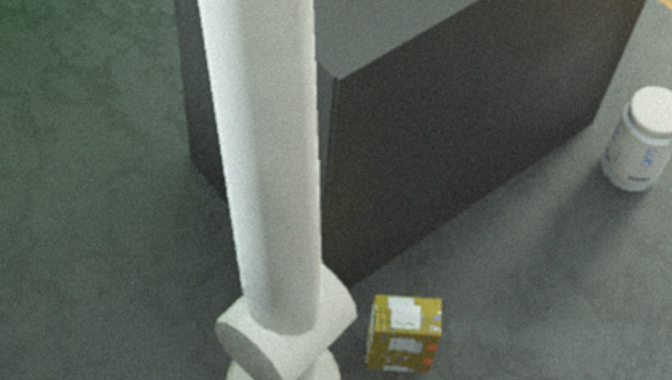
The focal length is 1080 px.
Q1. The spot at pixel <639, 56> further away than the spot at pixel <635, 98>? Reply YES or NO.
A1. YES.

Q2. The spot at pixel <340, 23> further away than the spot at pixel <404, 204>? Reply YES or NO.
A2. NO.

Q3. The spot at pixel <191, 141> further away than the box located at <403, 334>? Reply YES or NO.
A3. YES.

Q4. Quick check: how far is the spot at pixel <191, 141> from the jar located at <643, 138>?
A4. 477 mm.

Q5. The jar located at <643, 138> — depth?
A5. 1115 mm.

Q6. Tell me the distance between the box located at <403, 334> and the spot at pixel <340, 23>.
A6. 327 mm.

